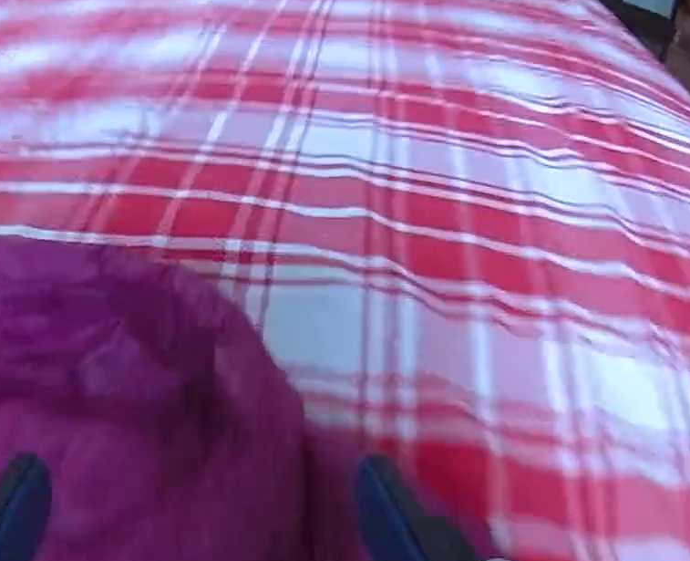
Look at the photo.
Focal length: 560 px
### Distance of the spot at pixel (109, 298) from the lens (millimeters)?
192 mm.

### How far away does the spot at pixel (327, 373) sit from the point where this was shot (millimeters)?
235 mm.

### Which is closer: the hood at (30, 329), the spot at pixel (400, 322)?
The hood at (30, 329).

### How far back from the spot at pixel (14, 200) is the spot at pixel (386, 11) along the optical axis (millimeters)?
308 mm.

### How much distance separates the camera from the spot at pixel (331, 285) (millimeters)?
268 mm.

